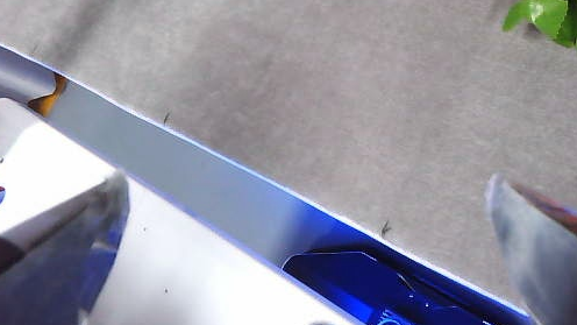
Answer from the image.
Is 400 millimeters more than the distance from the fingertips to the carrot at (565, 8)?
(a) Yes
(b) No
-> a
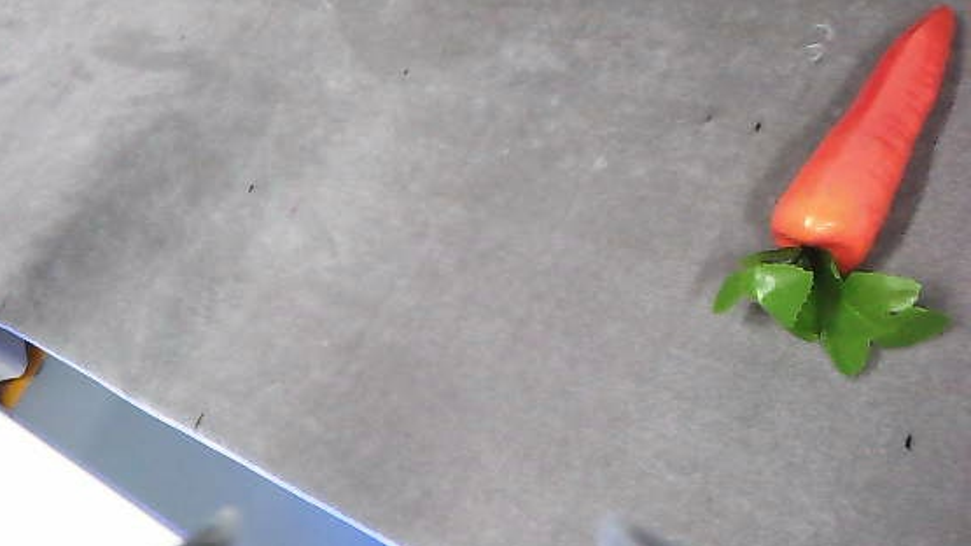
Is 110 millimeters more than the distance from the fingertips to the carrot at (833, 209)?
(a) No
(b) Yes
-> a
